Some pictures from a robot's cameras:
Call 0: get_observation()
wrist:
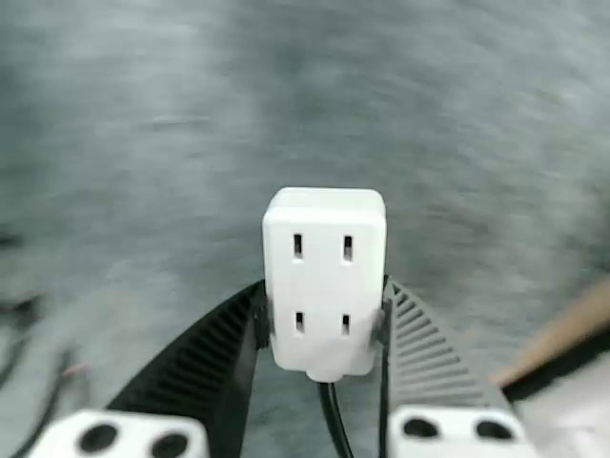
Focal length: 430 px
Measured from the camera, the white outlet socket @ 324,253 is 11 cm away.
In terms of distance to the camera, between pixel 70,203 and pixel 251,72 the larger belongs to pixel 70,203.
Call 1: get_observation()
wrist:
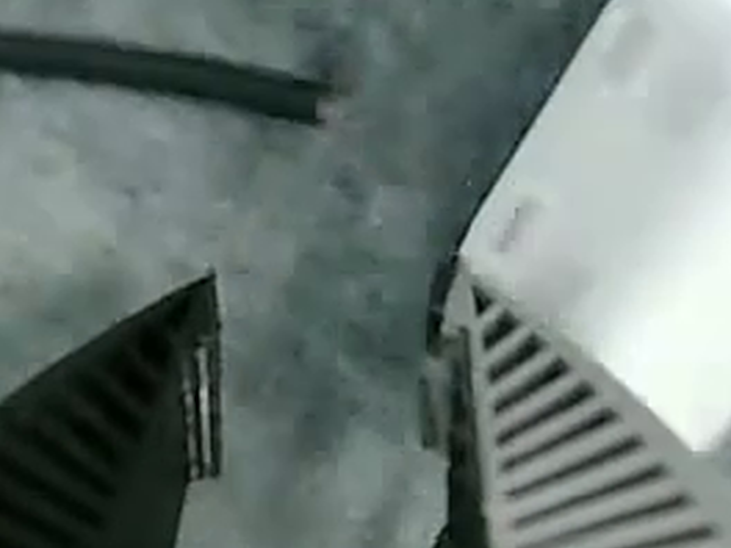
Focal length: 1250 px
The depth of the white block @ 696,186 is 12 cm.
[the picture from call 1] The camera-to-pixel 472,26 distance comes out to 14 cm.
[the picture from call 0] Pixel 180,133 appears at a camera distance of 14 cm.
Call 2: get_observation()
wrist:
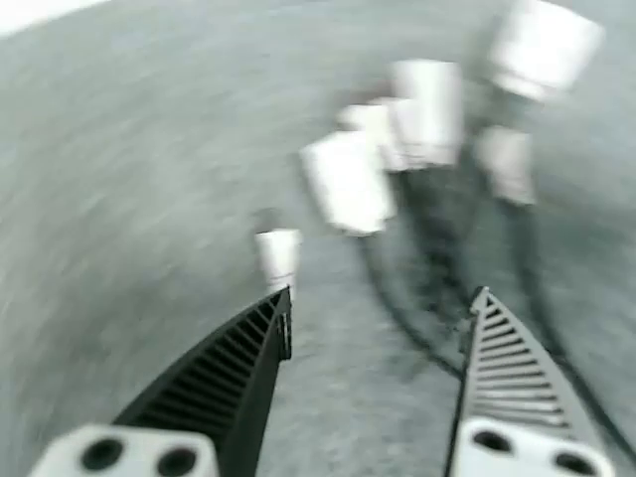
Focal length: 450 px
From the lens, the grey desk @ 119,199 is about 29 cm away.
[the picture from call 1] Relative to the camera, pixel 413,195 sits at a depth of 14 cm.
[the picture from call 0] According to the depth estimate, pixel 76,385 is 19 cm from the camera.
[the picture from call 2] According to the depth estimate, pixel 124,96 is 31 cm from the camera.
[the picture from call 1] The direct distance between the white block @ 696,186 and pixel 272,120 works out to 5 cm.
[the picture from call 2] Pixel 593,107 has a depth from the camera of 24 cm.
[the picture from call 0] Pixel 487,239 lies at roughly 13 cm from the camera.
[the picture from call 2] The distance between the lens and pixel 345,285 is 24 cm.
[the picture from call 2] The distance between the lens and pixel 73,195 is 30 cm.
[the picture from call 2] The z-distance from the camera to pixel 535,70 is 24 cm.
